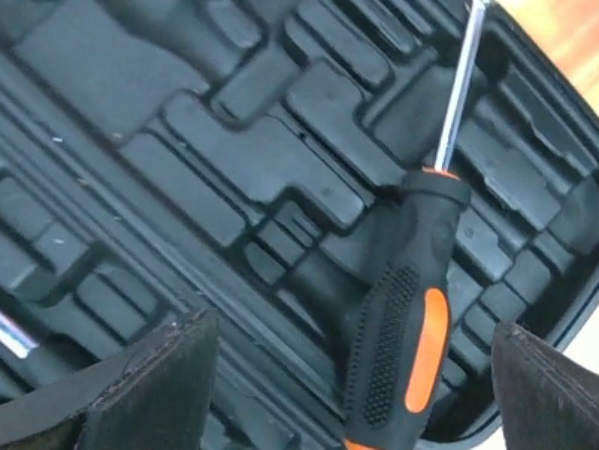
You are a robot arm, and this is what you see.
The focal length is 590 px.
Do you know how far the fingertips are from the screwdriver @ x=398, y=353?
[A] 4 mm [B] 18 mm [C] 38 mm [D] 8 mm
C
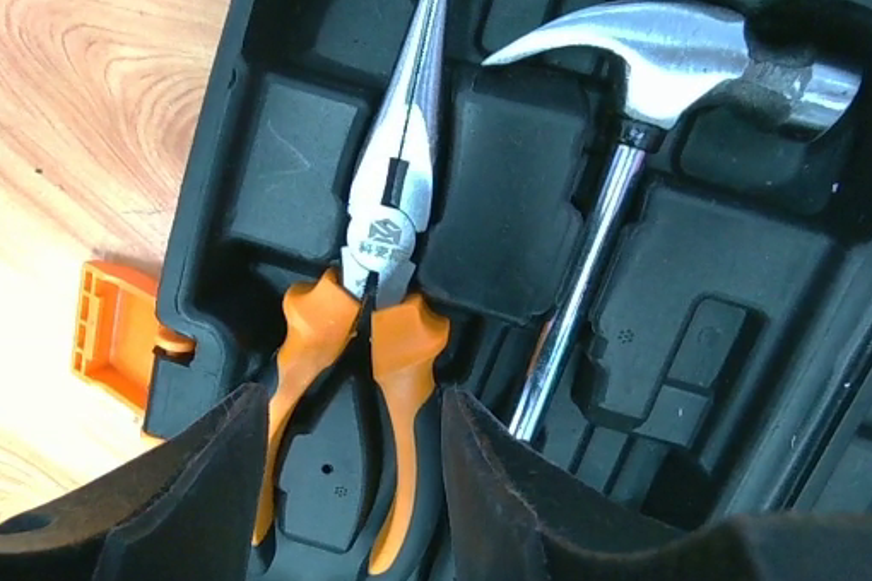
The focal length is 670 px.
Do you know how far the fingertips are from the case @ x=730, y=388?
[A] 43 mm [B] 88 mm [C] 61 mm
B
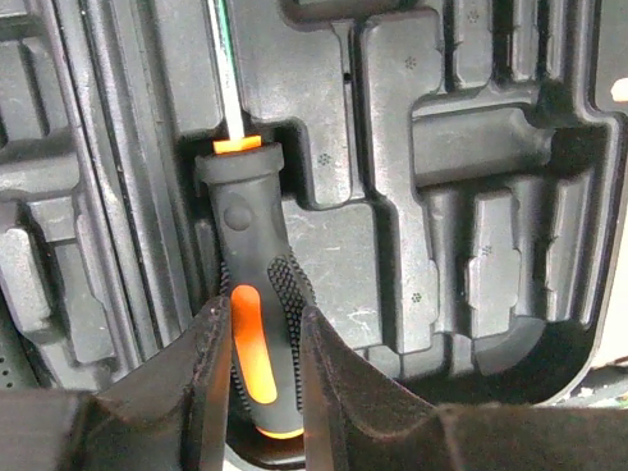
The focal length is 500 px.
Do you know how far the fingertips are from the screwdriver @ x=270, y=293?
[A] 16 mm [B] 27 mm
A
